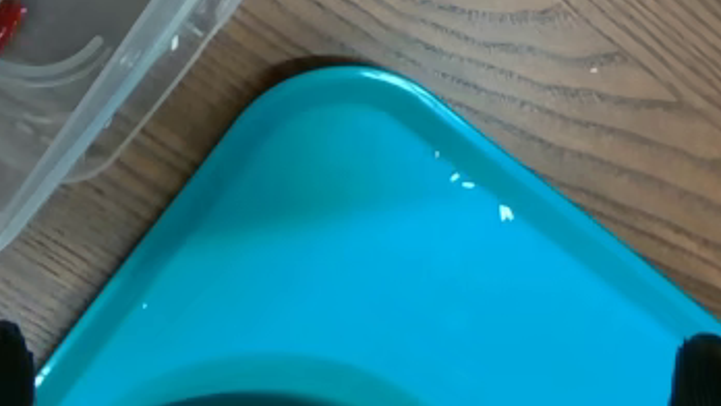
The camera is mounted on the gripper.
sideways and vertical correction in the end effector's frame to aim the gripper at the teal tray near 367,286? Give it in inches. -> right by 0.2, then down by 3.9
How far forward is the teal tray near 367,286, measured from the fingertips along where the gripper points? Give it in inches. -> 5.3
